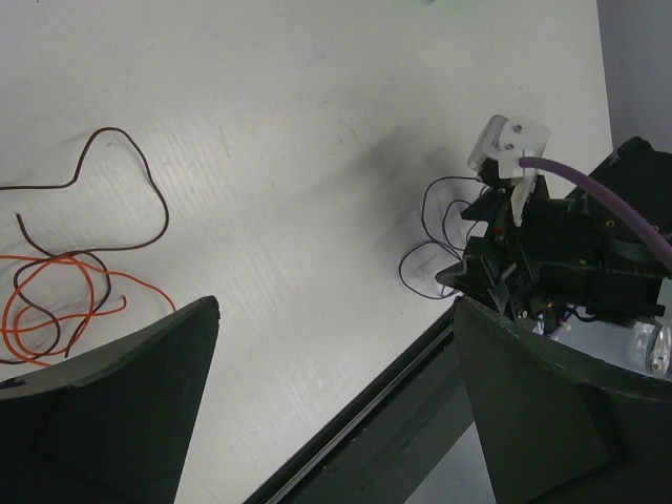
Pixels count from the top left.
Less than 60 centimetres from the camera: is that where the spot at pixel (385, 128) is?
Yes

